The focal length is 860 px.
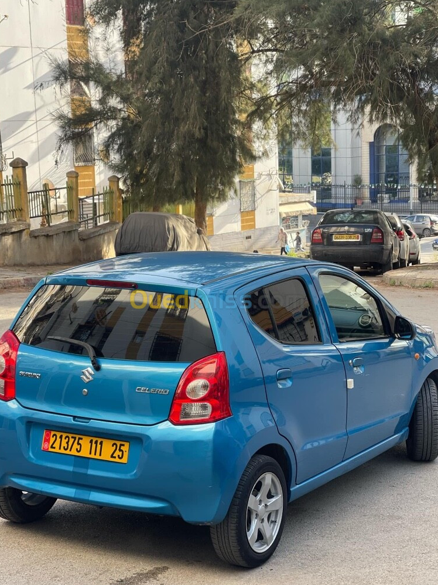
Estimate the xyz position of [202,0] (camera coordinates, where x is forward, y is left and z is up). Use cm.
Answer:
(2217, 43, 751)

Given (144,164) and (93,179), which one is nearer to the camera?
(144,164)

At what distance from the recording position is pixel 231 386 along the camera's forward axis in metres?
4.06

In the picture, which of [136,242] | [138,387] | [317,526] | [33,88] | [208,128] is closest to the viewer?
[138,387]

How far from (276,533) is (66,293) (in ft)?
5.45

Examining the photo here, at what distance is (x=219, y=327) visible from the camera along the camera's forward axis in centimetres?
416

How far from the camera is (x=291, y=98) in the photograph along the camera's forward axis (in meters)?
22.3

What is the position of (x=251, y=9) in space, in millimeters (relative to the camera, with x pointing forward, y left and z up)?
(19602, -739, 6440)

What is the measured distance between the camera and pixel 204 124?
74.8ft

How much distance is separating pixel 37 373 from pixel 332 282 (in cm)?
197

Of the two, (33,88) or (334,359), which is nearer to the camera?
(334,359)

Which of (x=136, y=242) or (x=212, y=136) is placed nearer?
(x=136, y=242)

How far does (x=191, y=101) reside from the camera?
73.4ft

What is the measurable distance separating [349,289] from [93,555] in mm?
2311

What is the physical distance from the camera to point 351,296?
18.3 ft

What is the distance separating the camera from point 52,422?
14.0 ft

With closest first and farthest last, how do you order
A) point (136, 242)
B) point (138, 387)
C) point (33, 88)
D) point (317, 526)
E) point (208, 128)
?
point (138, 387) < point (317, 526) < point (136, 242) < point (208, 128) < point (33, 88)

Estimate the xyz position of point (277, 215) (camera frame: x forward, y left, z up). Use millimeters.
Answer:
(47856, -3274, 4284)

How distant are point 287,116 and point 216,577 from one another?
66.8 ft

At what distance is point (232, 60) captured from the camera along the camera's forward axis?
73.5 ft

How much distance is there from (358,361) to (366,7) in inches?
578

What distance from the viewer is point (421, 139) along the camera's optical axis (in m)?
19.6

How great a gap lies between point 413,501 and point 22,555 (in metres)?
2.38
